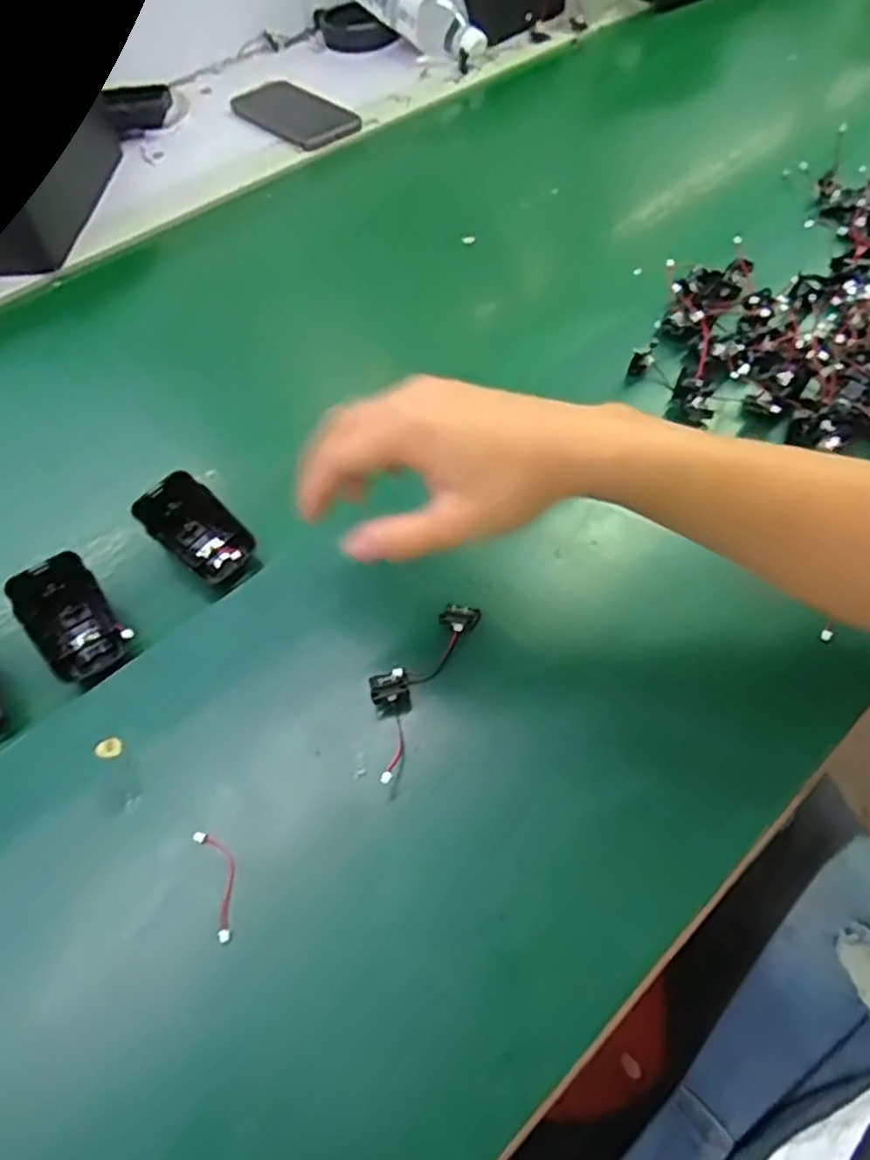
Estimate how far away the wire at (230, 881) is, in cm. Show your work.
Edge pixels: (200, 830), (228, 945)
Physical size ~ 5.7 cm
Size in the image = sqrt((228 - 200)**2 + (945 - 830)**2) = 118 px
Focal length ~ 680 px
Depth = focal length * physical size / size in the image = 680 * 5.7 / 118 = 32.8 cm
